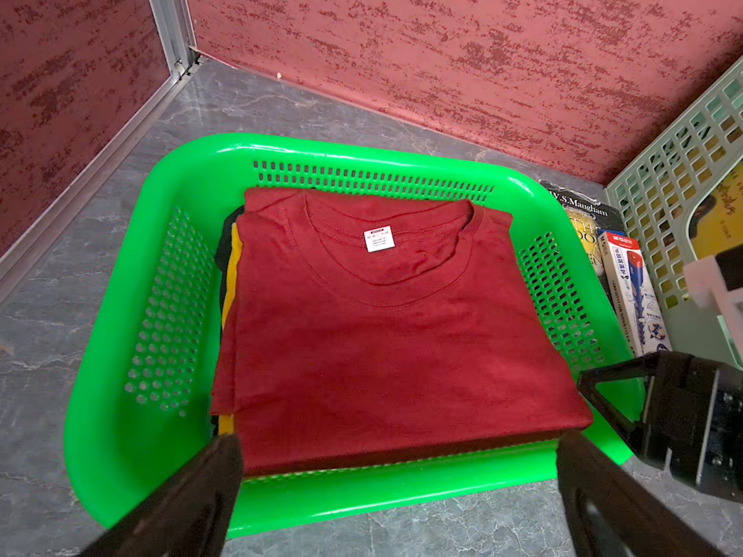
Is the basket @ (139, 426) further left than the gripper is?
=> yep
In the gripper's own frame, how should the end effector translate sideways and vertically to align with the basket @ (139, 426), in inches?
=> left: 5.7in; down: 2.8in
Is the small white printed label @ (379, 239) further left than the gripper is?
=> yep
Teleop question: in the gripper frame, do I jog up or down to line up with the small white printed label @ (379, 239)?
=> down
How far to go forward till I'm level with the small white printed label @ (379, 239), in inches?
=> 8.9in
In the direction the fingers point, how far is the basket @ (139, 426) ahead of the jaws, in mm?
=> 62mm
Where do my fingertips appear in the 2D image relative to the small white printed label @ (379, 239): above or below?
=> below
